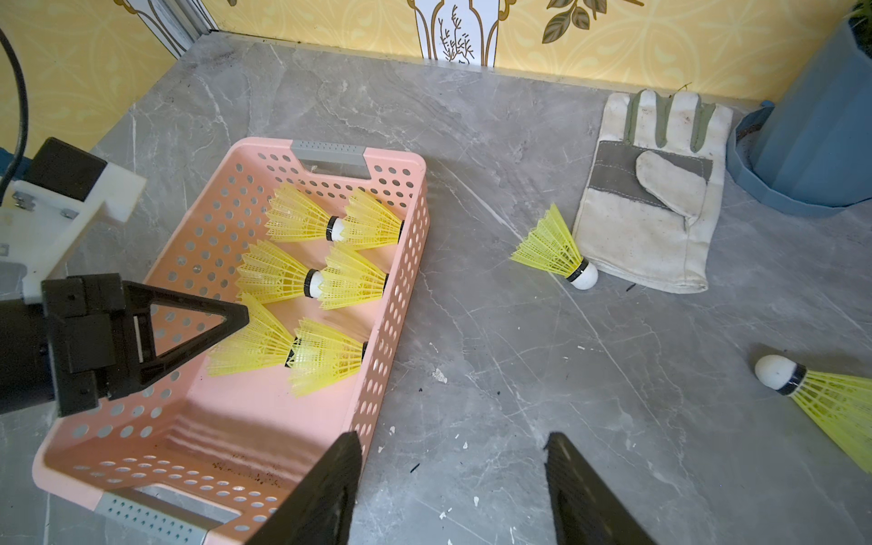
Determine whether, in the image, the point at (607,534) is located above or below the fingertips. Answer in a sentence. In the image, the point at (607,534) is below the fingertips.
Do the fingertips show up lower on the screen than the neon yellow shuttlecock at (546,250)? Yes.
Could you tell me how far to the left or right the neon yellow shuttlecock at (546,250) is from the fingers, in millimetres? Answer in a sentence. The off-center distance of the neon yellow shuttlecock at (546,250) from the gripper centerline is 91 mm right.
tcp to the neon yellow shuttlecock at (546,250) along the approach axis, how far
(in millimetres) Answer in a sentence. The fingertips would draw even with the neon yellow shuttlecock at (546,250) after a forward move of 201 mm.
